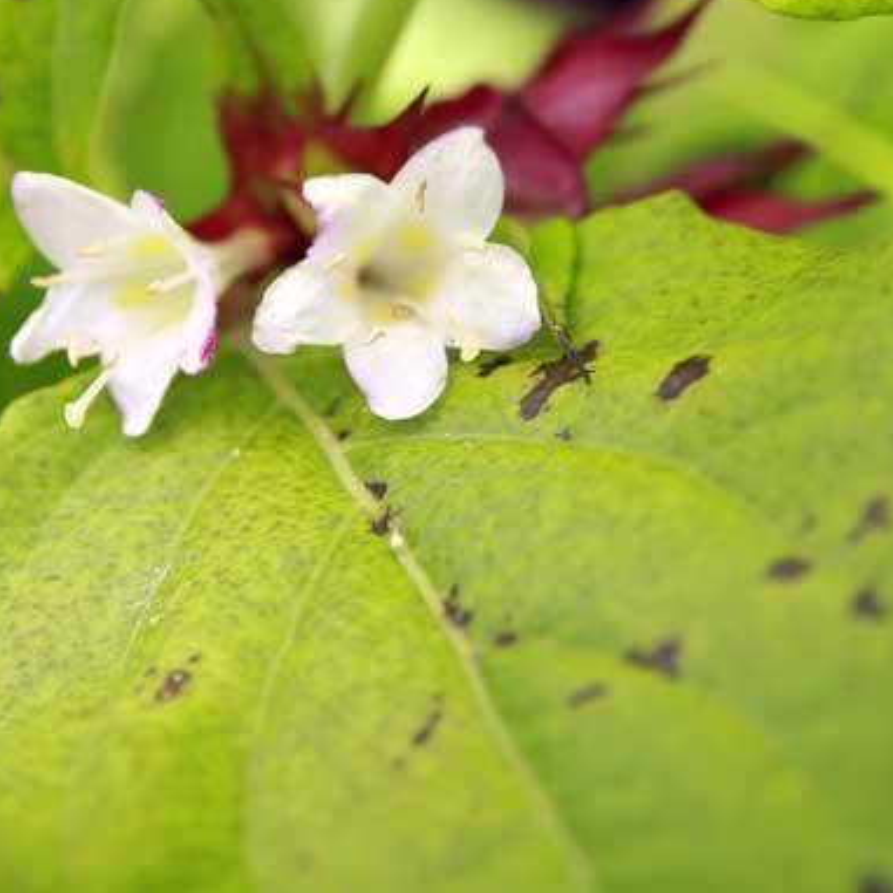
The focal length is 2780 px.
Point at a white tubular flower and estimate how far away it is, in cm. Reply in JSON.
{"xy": [406, 275], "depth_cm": 18.1}
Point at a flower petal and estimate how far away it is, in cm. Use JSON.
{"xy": [66, 216], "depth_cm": 18.1}
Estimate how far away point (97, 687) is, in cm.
16.1
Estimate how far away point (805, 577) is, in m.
0.144
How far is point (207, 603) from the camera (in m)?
0.163
